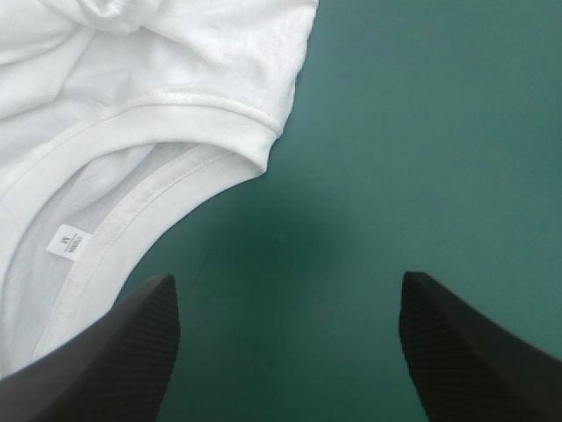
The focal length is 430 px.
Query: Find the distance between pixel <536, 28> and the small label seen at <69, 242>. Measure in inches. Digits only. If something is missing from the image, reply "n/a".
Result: 10.8
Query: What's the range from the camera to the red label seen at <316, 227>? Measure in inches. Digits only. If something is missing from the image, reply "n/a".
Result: n/a
